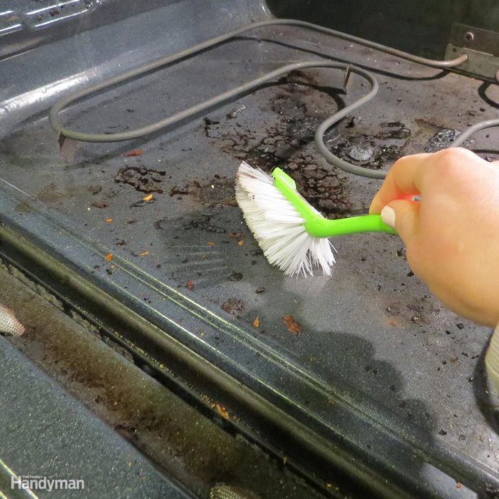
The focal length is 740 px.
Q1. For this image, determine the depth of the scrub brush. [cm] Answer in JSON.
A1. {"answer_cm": 53.4}

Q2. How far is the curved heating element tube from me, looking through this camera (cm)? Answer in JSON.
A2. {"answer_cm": 73.1}

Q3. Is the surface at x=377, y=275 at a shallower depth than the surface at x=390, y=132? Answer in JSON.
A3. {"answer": true}

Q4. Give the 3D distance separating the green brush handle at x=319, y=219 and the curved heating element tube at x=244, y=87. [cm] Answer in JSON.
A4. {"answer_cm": 25.7}

